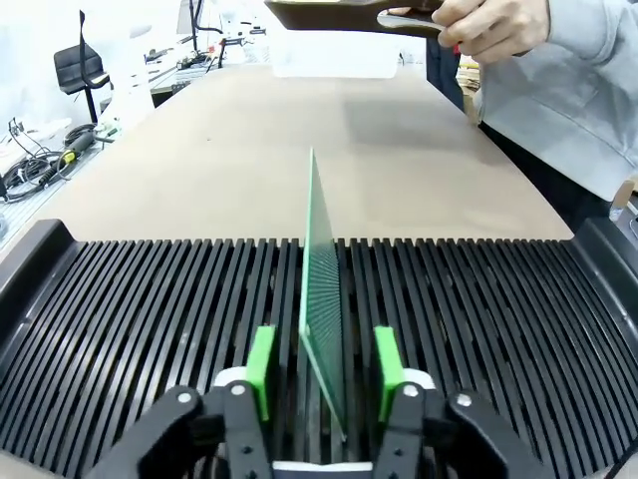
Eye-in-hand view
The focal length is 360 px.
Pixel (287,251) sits 24 cm from the camera.
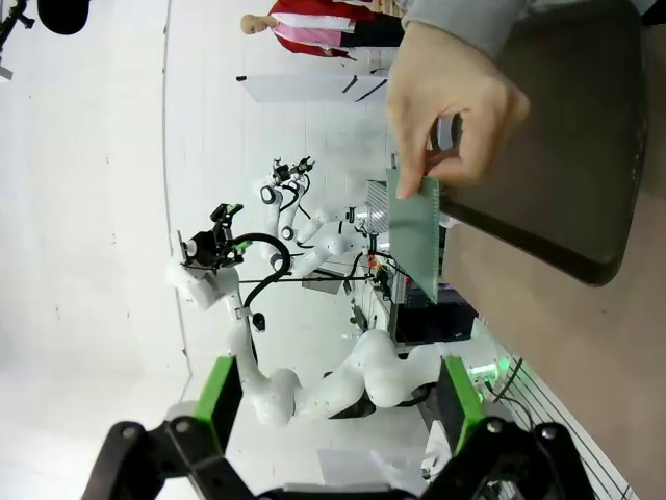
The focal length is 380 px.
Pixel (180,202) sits 320 cm from the camera.
